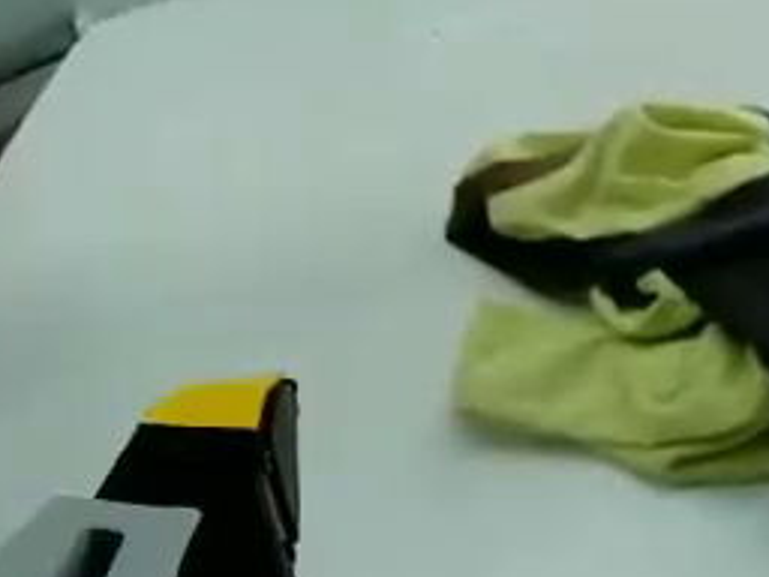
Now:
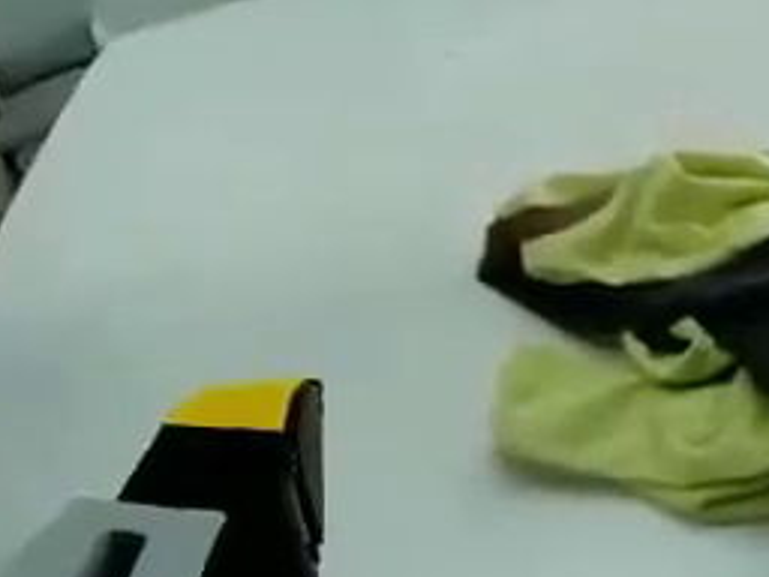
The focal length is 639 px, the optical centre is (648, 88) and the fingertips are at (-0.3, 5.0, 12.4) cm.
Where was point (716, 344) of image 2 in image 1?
[685, 296]
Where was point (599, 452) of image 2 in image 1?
[562, 410]
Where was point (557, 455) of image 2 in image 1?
[519, 413]
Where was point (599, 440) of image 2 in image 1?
[562, 397]
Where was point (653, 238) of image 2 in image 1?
[621, 191]
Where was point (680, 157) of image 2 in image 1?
[648, 109]
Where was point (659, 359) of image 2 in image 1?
[625, 313]
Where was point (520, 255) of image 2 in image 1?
[487, 211]
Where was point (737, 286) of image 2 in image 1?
[706, 236]
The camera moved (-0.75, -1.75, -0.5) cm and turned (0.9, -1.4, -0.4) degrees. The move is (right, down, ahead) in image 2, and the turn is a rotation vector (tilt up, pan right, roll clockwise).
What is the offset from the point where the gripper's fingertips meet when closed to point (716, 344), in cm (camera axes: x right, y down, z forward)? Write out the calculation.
In image 1: (685, 296)
Lens distortion: too large to triangulate
Estimated depth ≈ 23.2 cm
Right of the camera ≈ 2.6 cm
Down from the camera ≈ 9.8 cm
Offset = (right, down, depth) - fingertips = (2.6, 9.8, 23.2) - (-0.3, 5.0, 12.4) = (2.9, 4.8, 10.8) cm
Between the fingers? no
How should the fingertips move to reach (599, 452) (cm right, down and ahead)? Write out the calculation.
In image 1: (562, 410)
Lens distortion: too large to triangulate
Estimated depth ≈ 21.0 cm
Right of the camera ≈ -1.8 cm
Down from the camera ≈ 13.5 cm
Offset = (right, down, depth) - fingertips = (-1.8, 13.5, 21.0) - (-0.3, 5.0, 12.4) = (-1.5, 8.5, 8.6) cm
Between the fingers? no
